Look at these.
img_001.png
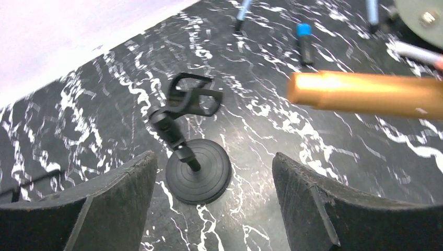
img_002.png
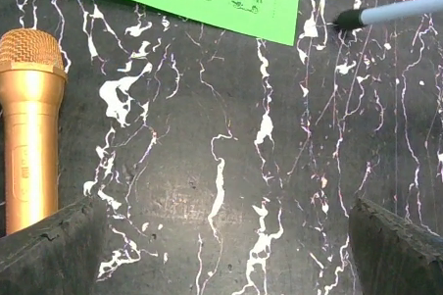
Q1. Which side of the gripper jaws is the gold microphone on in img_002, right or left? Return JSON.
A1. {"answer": "left"}

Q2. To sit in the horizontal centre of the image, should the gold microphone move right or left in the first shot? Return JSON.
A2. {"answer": "left"}

